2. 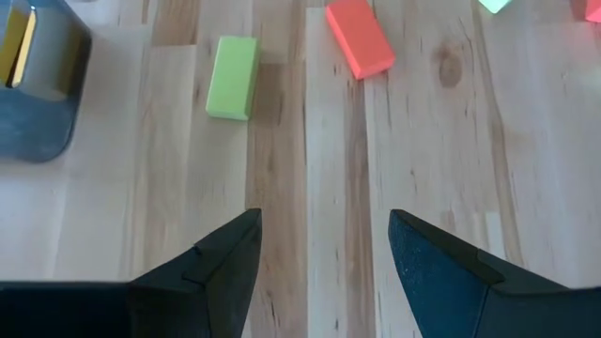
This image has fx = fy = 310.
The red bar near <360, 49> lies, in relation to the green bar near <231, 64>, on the right side of it in the image.
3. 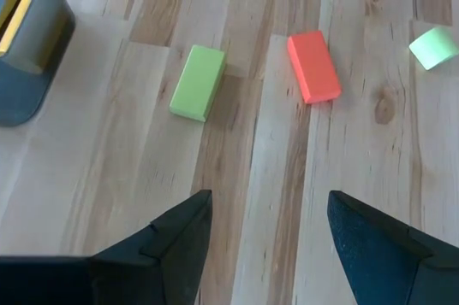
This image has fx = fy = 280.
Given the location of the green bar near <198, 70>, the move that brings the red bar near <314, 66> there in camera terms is 9.7 centimeters left, 0.5 centimeters down and 0.6 centimeters back.
